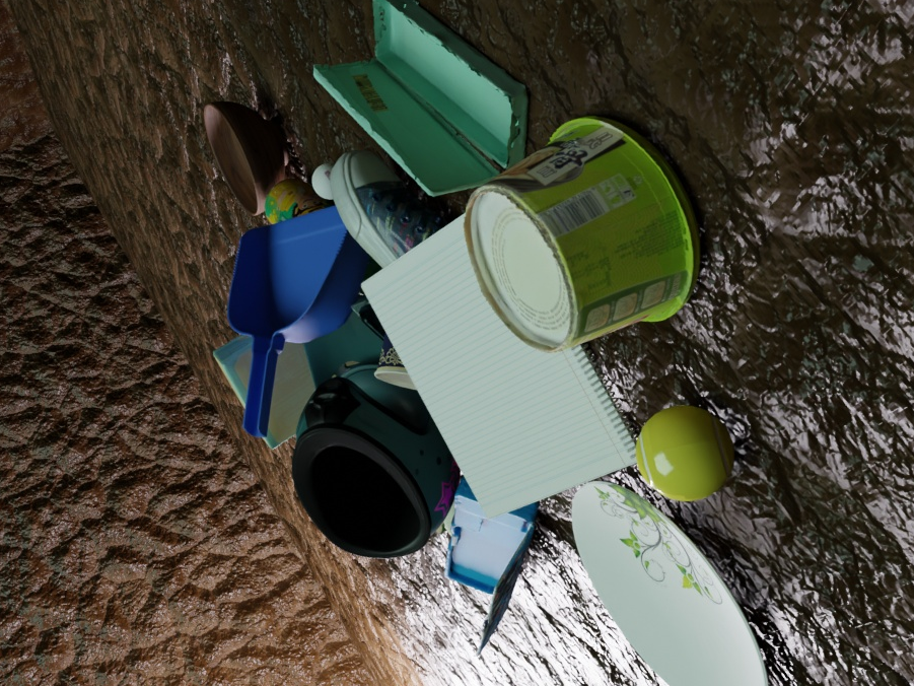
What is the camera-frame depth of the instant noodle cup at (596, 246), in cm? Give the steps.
Edges: (472, 266), (689, 202)
Real size across the line of sight ≈ 14.8 cm
Size in the image = sqrt((689 - 472)^2 + (266 - 202)^2) = 226 px
Focal length ≈ 930 px
Depth = focal length * real size / size in the image = 930 * 14.8 / 226 = 60.9 cm
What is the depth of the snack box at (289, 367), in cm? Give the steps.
Edges: (227, 381), (361, 303)
Real size across the line of sight ≈ 18.8 cm
Size in the image = sqrt((361 - 227)^2 + (381 - 303)^2) = 155 px
Depth = focal length * real size / size in the image = 930 * 18.8 / 155 = 112.8 cm
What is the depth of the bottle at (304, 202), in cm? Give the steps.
Edges: (265, 199), (380, 267)
Real size across the line of sight ≈ 15.6 cm
Size in the image = sqrt((380 - 265)^2 + (267 - 199)^2) = 134 px
Depth = focal length * real size / size in the image = 930 * 15.6 / 134 = 108.3 cm
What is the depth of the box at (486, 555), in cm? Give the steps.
Edges: (528, 505), (479, 652)
Real size across the line of sight ≈ 17.9 cm
Size in the image = sqrt((528 - 479)^2 + (652 - 505)^2) = 155 px
Depth = focal length * real size / size in the image = 930 * 17.9 / 155 = 107.4 cm
